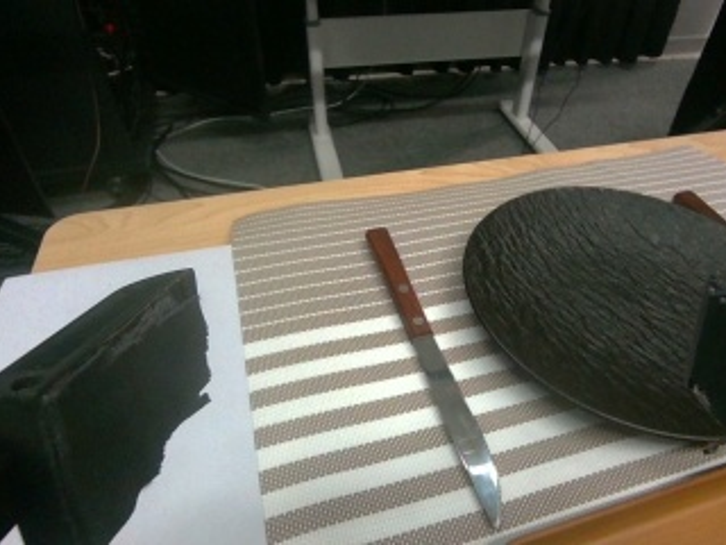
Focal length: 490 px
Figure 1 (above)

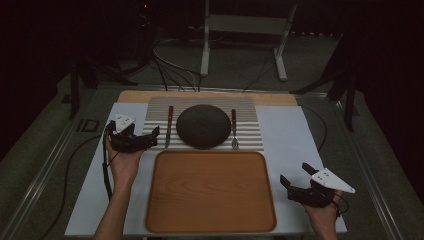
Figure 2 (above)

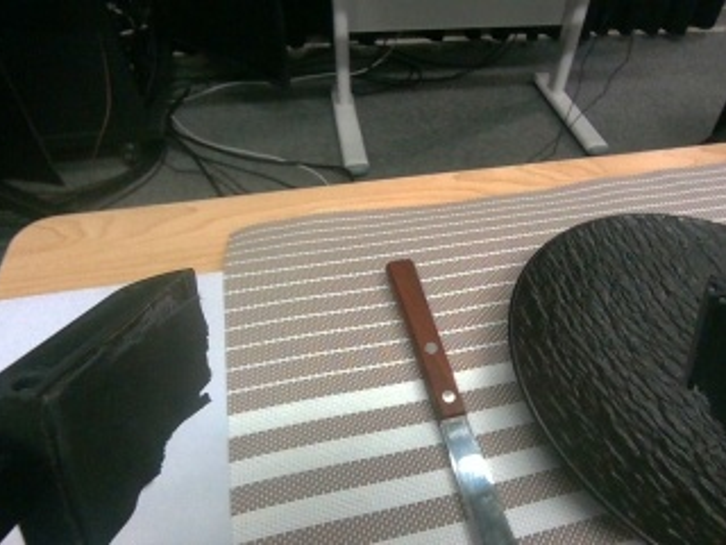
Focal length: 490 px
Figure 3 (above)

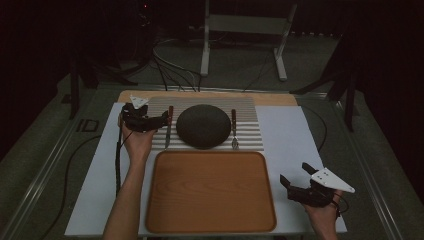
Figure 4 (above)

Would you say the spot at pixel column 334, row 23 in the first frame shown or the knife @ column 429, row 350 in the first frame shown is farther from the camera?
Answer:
The more distant is the spot at pixel column 334, row 23 in the first frame shown.
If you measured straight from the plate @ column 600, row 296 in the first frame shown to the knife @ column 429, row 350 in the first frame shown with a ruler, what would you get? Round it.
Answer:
~12 cm
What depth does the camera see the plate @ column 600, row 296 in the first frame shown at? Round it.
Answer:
Its depth is about 30 cm.
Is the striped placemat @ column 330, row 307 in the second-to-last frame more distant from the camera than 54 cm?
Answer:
No.
